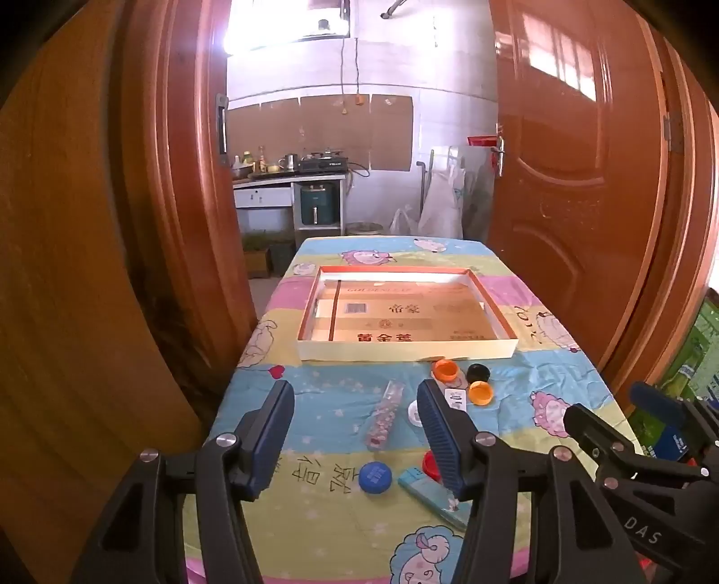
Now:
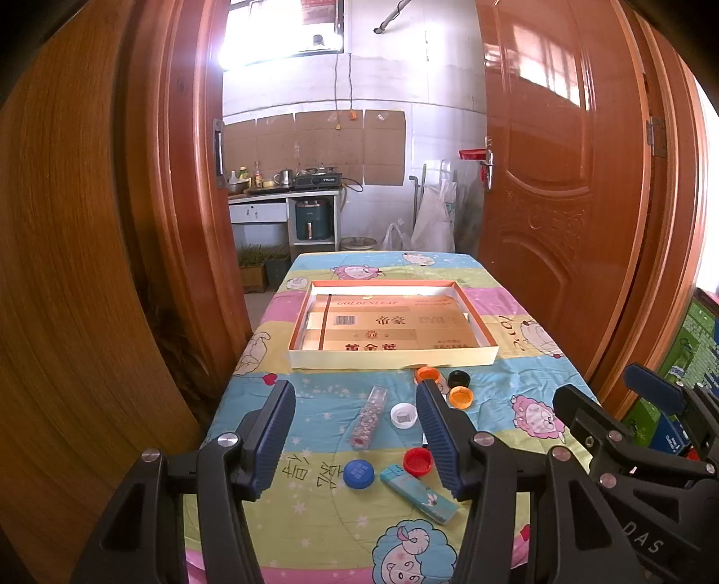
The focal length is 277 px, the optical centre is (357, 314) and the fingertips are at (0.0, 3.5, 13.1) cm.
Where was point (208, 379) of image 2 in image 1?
[211, 372]
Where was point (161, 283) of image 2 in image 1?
[159, 270]
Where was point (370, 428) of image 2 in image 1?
[387, 427]
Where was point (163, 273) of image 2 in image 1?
[161, 259]
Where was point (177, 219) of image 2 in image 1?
[176, 202]
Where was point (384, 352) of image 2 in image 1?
[399, 343]
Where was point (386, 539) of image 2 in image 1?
[405, 547]
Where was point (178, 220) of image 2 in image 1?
[177, 202]
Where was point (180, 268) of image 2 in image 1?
[180, 253]
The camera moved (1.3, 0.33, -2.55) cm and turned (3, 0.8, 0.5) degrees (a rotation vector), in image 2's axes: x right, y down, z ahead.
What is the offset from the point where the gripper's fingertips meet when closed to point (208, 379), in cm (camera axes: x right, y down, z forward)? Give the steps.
Match in image 1: (211, 372)
Lens distortion: too large to triangulate
Depth by eye ≈ 30.8 cm
Right of the camera ≈ -18.8 cm
Down from the camera ≈ 8.3 cm
Offset = (right, down, depth) − fingertips = (-18.8, 8.3, 30.8) − (0.0, 3.5, 13.1) = (-18.8, 4.8, 17.7) cm
Would closing now pinch that exact spot? no
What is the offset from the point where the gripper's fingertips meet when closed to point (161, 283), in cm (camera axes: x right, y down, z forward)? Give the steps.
Match in image 1: (159, 270)
Lens distortion: too large to triangulate
Depth by eye ≈ 26.0 cm
Right of the camera ≈ -22.5 cm
Down from the camera ≈ -3.5 cm
Offset = (right, down, depth) − fingertips = (-22.5, -3.5, 26.0) − (0.0, 3.5, 13.1) = (-22.5, -7.0, 12.9) cm
Would closing now pinch that exact spot? no
